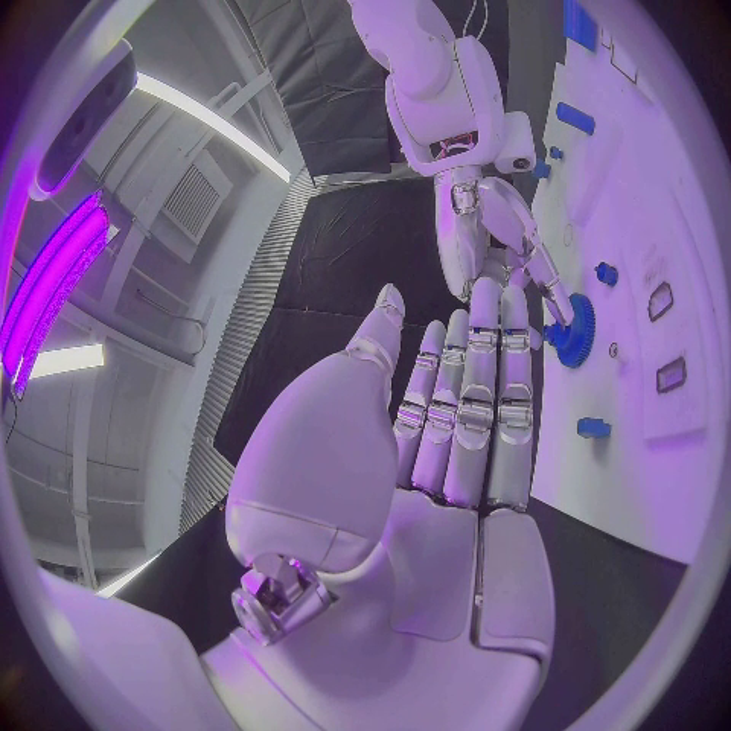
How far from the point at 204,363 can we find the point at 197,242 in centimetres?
110.4

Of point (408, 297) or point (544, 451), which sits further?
point (408, 297)

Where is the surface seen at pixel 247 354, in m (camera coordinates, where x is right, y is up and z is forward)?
(-0.762, 0.071, 1.168)

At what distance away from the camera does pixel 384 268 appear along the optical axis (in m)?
0.888

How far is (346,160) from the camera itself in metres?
1.058

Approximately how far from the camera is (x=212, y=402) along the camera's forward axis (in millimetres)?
1233

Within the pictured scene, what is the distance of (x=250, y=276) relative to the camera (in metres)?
1.349

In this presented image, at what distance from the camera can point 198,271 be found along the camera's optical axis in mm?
1711

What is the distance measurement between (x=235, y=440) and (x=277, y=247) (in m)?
1.050

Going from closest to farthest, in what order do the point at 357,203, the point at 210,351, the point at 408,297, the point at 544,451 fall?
the point at 544,451 → the point at 408,297 → the point at 357,203 → the point at 210,351

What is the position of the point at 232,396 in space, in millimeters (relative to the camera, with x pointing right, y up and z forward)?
(-823, -136, 1085)

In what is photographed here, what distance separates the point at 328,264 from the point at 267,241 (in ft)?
2.471

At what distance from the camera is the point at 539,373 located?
227 millimetres

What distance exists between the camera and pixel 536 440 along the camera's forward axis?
0.204 meters

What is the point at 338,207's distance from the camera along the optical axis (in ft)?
3.629

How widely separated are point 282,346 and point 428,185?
103.7 centimetres

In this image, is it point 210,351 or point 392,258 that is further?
point 210,351

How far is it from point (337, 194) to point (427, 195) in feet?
1.920

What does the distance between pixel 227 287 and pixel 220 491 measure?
127.1 cm

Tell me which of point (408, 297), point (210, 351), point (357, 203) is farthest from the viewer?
point (210, 351)

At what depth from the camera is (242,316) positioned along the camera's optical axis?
1.278 meters

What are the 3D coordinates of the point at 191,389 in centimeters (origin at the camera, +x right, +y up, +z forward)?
(-153.8, -14.4, 140.4)

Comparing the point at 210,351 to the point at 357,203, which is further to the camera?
the point at 210,351
